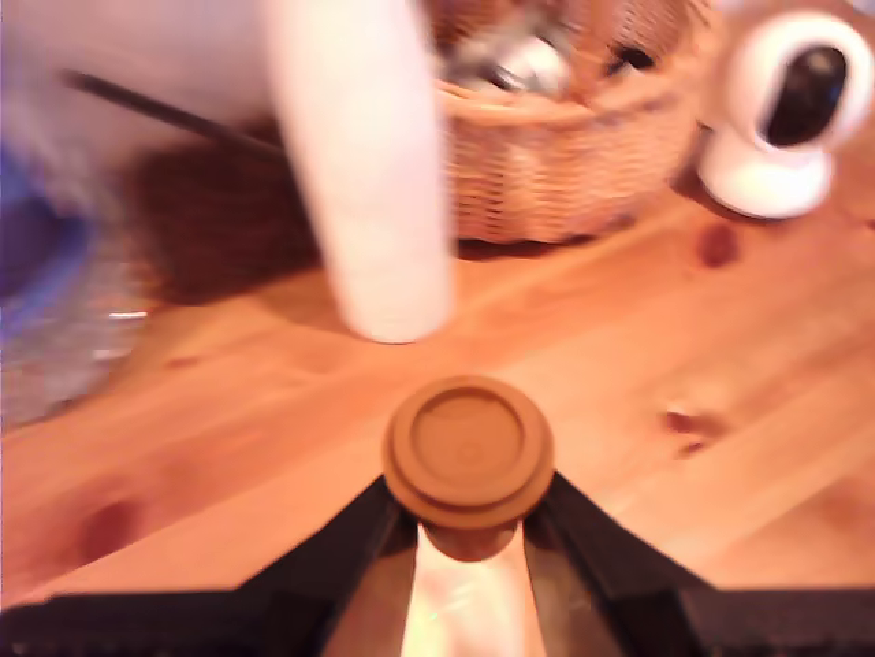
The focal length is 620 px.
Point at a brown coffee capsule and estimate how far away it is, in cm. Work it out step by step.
Pixel: (469, 441)
Edges: (415, 393), (521, 516)
Apparent size = √((521 − 415)² + (516 − 393)²) = 162 px
Physical size ≈ 2.5 cm
Depth = focal length × physical size / apparent size = 620 × 2.5 / 162 = 9.6 cm
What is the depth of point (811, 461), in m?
0.32
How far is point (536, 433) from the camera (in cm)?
9.6
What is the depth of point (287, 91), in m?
0.23
